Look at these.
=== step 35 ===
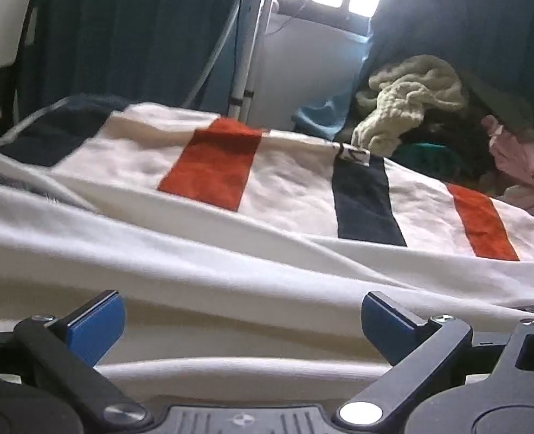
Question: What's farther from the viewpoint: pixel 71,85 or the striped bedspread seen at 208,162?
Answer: pixel 71,85

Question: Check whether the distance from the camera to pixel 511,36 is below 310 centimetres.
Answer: yes

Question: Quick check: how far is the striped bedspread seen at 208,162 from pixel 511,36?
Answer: about 166 centimetres

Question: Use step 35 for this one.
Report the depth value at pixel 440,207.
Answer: about 58 centimetres

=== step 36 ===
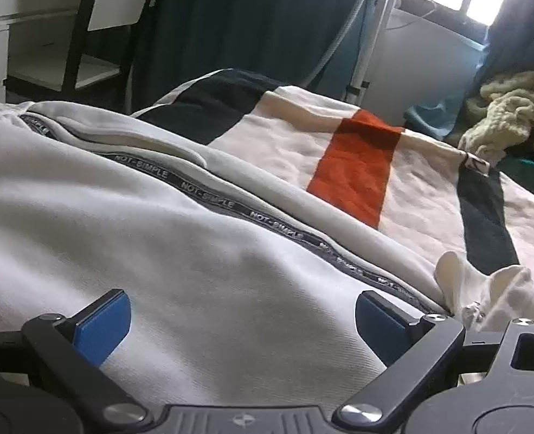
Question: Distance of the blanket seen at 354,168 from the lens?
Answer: about 50 centimetres

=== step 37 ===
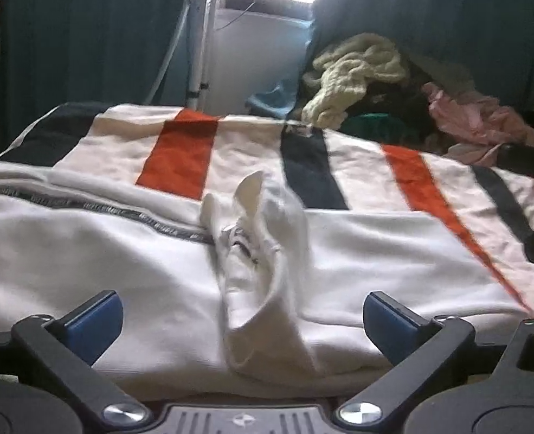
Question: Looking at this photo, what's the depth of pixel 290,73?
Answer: about 175 centimetres

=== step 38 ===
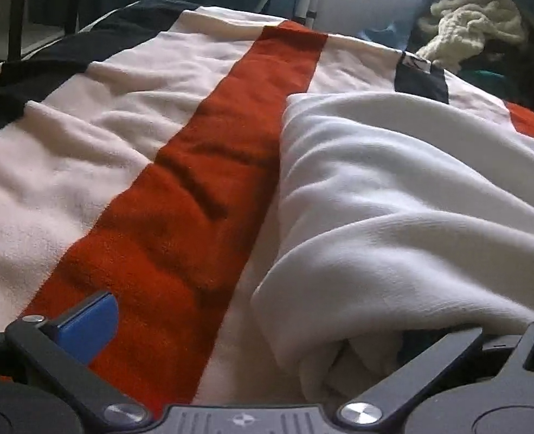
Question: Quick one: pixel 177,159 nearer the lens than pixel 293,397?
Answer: no

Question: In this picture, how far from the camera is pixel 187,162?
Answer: about 30 centimetres

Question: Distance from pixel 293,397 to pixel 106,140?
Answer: about 23 centimetres

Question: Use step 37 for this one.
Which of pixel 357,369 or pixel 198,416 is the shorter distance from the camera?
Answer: pixel 198,416

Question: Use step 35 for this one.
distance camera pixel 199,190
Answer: about 44 centimetres

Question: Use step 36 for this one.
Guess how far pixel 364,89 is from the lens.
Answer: about 157 centimetres

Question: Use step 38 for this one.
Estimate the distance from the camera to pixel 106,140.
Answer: about 29 centimetres

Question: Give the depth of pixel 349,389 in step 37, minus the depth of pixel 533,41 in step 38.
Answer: -88 centimetres

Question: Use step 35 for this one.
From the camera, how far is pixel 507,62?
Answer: about 148 centimetres

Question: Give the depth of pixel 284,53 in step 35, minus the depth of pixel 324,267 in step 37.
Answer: 116 centimetres

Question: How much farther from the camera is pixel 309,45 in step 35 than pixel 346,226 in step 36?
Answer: 120 centimetres

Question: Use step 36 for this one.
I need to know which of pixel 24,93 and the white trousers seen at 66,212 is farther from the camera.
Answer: pixel 24,93

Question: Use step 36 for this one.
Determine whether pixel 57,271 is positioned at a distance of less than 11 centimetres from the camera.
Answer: no

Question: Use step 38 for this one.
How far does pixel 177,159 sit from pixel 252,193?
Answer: about 6 centimetres

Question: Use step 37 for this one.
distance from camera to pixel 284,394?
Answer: about 25 centimetres

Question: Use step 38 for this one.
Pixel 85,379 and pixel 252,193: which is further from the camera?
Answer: pixel 252,193

